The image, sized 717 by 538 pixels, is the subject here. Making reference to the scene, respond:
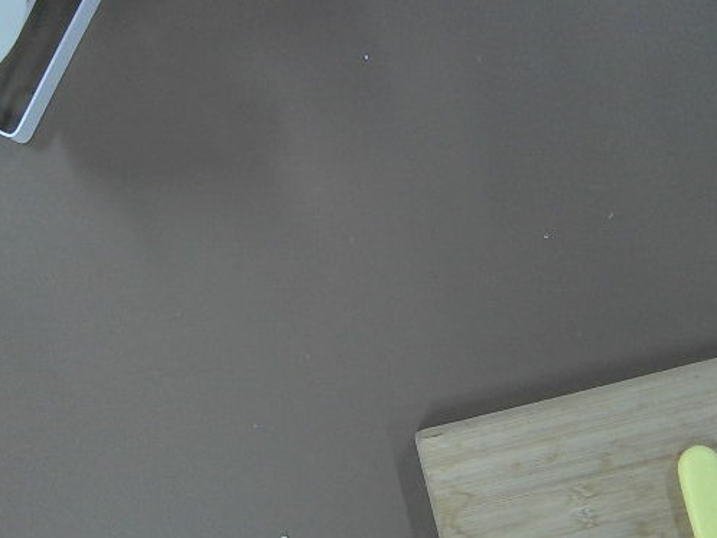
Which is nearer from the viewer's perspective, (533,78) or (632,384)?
(632,384)

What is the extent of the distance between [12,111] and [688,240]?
36.3 centimetres

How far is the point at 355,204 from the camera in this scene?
1.168 feet

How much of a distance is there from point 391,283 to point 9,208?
0.208m

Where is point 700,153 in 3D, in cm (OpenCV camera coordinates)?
(17.9, -6.0, 36.3)

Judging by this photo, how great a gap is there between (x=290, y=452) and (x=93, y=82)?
0.732ft

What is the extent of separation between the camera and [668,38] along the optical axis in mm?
367

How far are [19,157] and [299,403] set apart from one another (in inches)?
7.83

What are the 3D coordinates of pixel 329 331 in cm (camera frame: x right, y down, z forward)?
(-1.5, 3.3, 35.1)

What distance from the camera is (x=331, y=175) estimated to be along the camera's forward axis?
35.7cm

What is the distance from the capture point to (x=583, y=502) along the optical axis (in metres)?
0.330

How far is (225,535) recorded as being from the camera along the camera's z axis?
341 millimetres

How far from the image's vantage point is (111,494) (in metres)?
0.341

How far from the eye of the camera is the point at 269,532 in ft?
1.121

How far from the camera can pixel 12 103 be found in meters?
0.352

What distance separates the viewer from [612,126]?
1.190 ft

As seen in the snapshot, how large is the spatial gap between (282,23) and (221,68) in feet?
0.132

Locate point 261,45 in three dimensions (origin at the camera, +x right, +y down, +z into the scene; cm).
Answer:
(-5.2, -12.0, 36.1)

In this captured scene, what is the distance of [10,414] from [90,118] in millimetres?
163

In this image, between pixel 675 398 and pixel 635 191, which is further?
pixel 635 191
